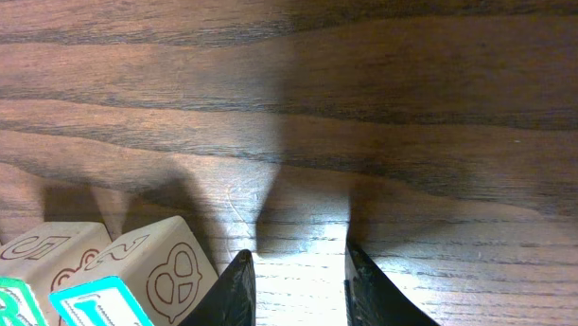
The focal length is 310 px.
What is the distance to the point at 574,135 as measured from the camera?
0.071 meters

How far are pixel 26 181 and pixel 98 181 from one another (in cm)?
3.4

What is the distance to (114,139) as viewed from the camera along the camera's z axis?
0.329ft

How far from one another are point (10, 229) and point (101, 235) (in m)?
0.049

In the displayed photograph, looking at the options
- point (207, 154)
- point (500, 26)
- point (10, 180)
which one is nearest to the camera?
point (500, 26)

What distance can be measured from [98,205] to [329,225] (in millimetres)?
84

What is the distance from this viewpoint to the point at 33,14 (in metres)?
0.091

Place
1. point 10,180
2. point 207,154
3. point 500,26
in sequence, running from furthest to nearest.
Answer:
point 10,180 > point 207,154 > point 500,26

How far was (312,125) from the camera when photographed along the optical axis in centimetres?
8.4

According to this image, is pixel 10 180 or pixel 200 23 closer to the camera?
pixel 200 23

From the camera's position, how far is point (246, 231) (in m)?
0.102

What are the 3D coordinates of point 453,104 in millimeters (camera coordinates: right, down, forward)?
(40, -14, 74)

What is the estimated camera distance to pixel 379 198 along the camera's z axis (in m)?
0.087

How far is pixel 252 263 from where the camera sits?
0.298ft

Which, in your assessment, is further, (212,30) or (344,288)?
(344,288)

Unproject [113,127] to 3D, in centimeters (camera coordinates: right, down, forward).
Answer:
(-5.6, -1.1, 9.9)

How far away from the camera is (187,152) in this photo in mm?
96

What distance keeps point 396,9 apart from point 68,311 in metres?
0.118

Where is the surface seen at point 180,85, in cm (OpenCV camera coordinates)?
(-3.1, -2.2, 8.8)

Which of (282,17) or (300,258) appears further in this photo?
(300,258)

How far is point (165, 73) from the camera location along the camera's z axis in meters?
0.088

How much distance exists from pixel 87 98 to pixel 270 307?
94 millimetres

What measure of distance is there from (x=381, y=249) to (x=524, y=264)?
0.127 feet
